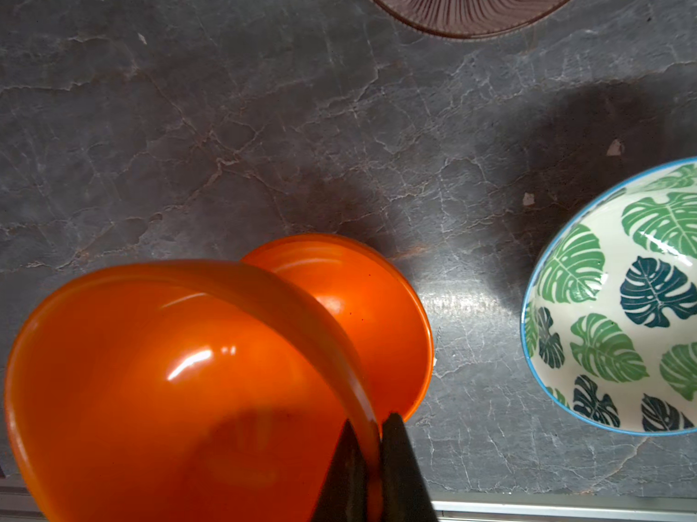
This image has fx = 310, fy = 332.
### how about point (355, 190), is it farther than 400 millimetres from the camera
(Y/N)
N

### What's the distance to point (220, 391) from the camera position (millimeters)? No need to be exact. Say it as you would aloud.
One hundred thirty millimetres

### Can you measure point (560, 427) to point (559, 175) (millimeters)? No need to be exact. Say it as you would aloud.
One hundred sixty-two millimetres

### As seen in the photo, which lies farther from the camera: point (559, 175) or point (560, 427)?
Point (560, 427)

